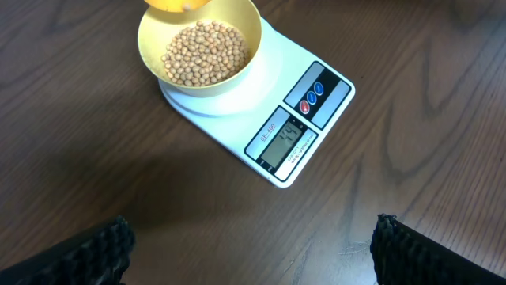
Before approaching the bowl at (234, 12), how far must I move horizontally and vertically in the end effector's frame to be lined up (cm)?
2.2cm left, then 7.7cm up.

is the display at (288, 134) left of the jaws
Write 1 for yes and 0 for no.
0

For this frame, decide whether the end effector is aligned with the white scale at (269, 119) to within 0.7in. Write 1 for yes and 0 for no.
0

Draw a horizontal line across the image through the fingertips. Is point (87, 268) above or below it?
Below.

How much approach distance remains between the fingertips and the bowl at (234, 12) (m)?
0.237m.

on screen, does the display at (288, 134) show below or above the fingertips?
Above.

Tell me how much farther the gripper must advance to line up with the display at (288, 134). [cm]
18.6cm.

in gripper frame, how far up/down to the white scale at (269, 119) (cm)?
2.9cm down.

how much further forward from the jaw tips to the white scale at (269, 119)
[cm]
19.4cm.

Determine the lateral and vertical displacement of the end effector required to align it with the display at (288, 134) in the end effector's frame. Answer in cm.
3.8cm right, then 4.4cm down.

